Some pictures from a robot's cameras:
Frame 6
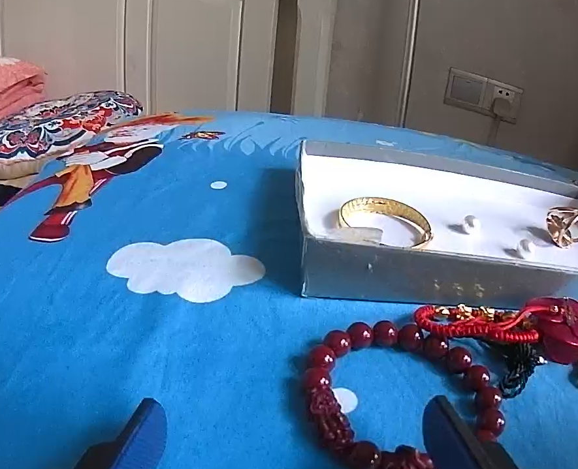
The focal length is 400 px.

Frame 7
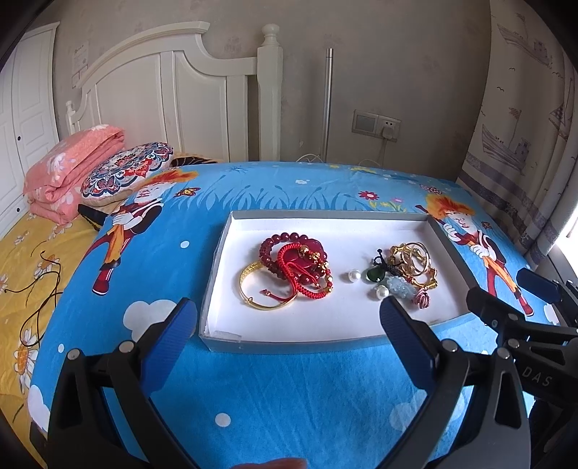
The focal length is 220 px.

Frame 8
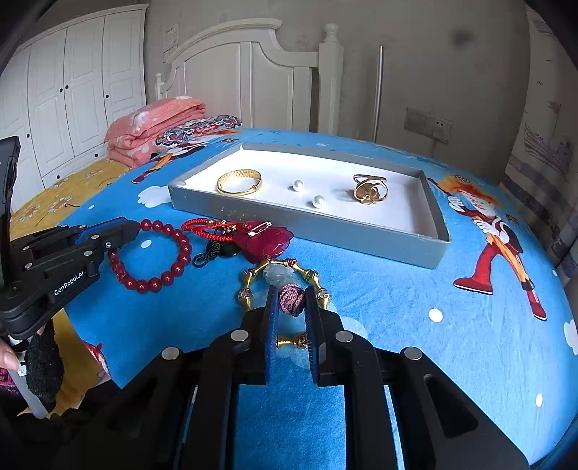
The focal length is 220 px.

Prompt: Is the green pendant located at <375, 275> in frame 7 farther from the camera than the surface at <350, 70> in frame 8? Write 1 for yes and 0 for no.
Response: 0

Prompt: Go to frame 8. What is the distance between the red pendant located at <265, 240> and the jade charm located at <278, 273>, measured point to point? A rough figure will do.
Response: approx. 3 cm

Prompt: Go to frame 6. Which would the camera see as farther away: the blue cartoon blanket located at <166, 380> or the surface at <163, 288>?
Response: the surface at <163, 288>

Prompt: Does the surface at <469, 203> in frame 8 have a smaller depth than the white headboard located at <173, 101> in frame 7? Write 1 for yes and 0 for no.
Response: 1

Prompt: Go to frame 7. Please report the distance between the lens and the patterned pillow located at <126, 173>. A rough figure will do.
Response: approx. 51 cm

